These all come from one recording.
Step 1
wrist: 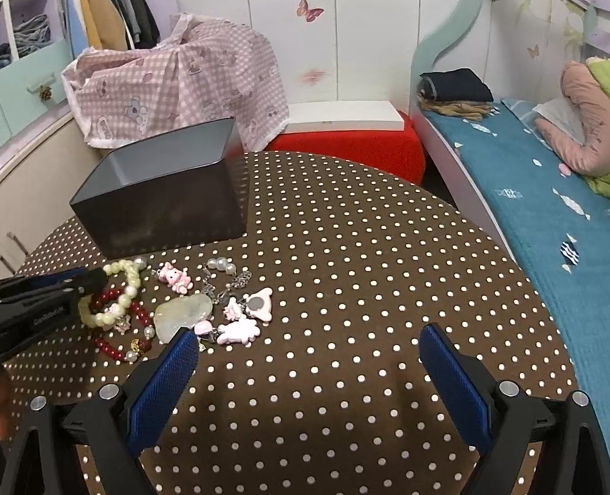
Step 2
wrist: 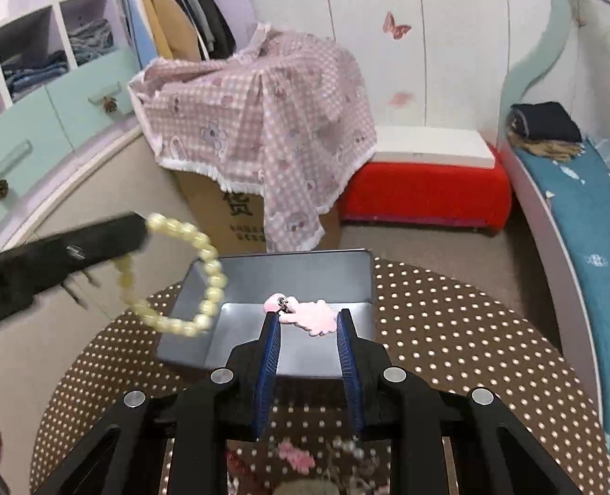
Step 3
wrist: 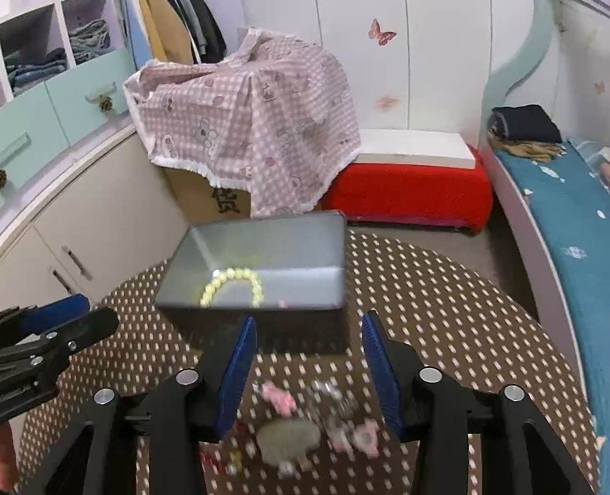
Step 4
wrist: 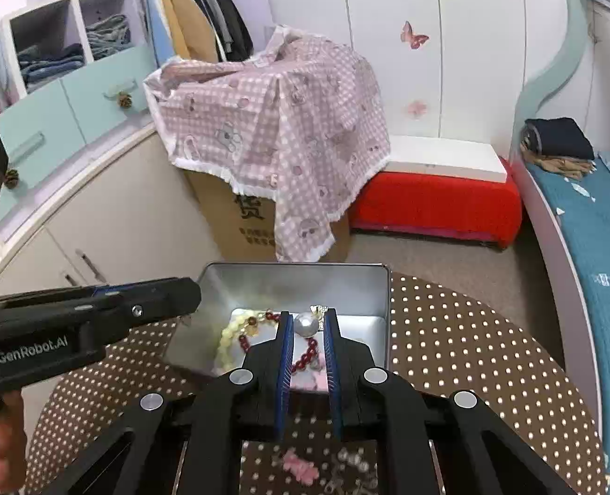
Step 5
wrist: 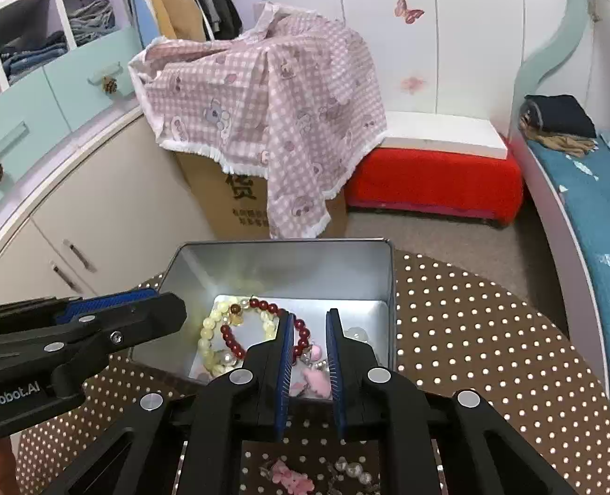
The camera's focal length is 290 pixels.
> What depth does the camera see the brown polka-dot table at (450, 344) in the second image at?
19.9 centimeters
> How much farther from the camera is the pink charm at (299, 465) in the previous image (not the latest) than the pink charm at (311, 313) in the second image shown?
2.2 centimeters
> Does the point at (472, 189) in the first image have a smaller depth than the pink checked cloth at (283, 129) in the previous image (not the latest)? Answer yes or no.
no
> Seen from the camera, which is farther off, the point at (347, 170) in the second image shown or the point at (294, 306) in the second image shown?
the point at (347, 170) in the second image shown
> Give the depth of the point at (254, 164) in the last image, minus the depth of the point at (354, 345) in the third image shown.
45.3 centimeters
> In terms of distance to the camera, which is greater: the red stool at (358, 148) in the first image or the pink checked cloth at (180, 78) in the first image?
the red stool
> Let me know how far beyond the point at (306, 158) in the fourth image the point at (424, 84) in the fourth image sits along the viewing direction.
38.6 centimeters
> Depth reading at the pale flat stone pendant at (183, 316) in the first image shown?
16.9 centimeters
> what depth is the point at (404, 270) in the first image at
18.9 centimeters
